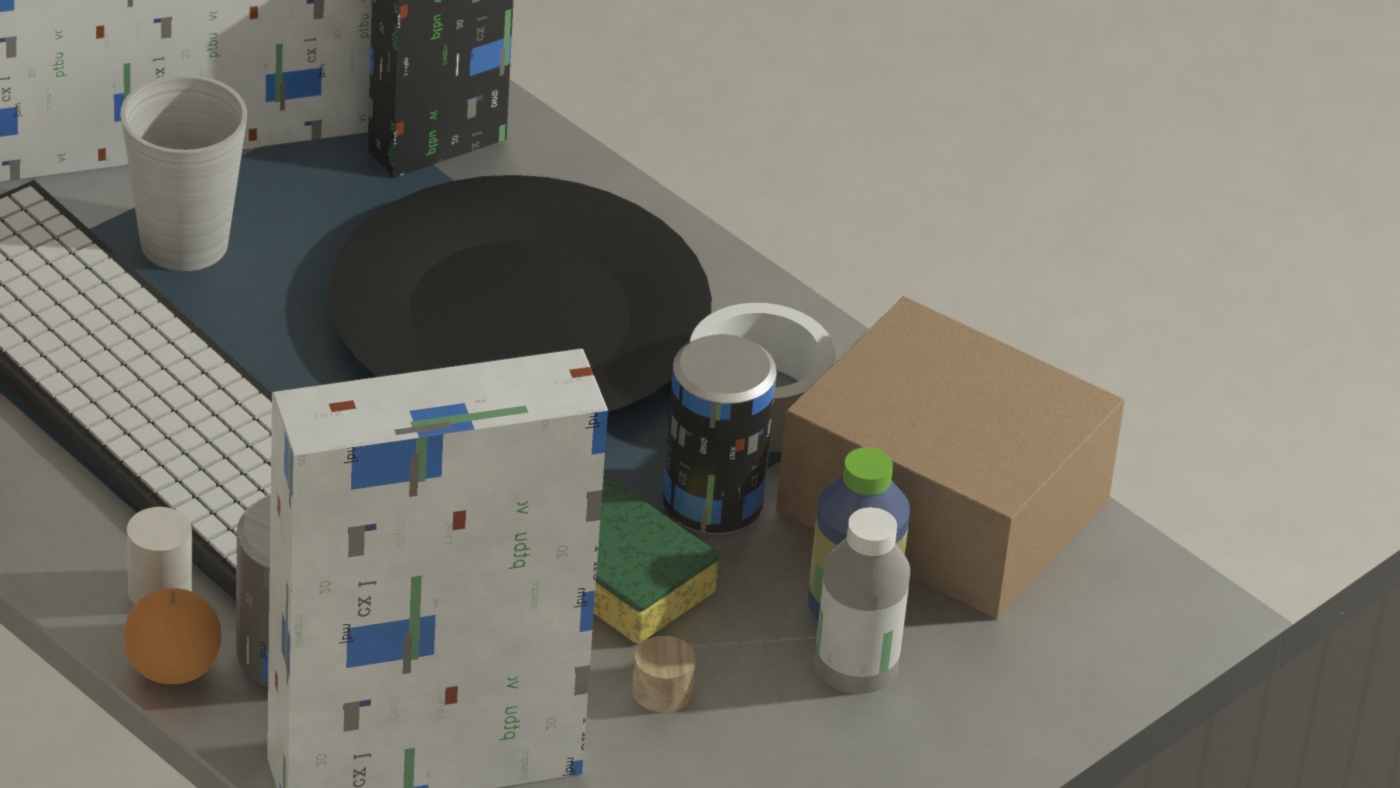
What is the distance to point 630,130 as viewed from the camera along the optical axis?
4930 millimetres

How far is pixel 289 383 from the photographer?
11.245ft

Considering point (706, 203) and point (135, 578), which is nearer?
point (135, 578)

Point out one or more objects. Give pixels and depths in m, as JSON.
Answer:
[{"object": "bottle", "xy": [863, 606], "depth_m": 3.193}, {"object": "cup", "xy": [184, 167], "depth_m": 3.433}]

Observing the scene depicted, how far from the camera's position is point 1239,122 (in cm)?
500.1

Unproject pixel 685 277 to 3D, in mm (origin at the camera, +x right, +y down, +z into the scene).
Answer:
(-10, -79, 3512)

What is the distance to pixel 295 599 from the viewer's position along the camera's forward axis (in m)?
3.005

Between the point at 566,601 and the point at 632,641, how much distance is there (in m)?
0.202

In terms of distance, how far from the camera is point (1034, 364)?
3.357 metres

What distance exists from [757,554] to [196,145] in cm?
50.3

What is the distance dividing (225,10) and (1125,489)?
132.2 centimetres

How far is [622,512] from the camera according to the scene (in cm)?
330.3

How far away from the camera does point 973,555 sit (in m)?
3.281

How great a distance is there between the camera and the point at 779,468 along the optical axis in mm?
3397

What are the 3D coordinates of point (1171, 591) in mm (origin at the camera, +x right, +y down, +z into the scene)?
(305, 128, 3332)

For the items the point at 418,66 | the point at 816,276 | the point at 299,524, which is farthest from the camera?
the point at 816,276

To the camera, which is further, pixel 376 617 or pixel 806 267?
pixel 806 267

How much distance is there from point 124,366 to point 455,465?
50.3 centimetres
